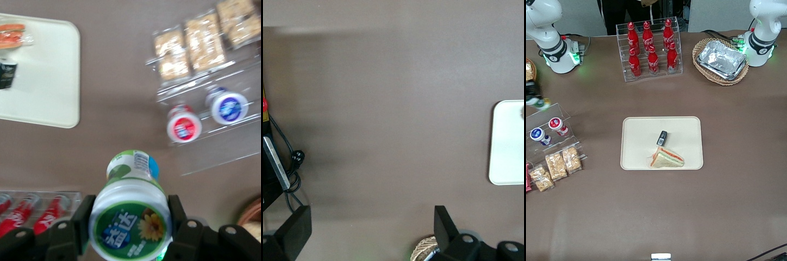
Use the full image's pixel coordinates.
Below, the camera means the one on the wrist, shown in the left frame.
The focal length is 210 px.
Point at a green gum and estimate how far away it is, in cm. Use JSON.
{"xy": [130, 216], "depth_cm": 12.8}
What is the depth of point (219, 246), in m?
0.095
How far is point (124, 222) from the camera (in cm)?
12.9
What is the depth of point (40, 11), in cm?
49.1
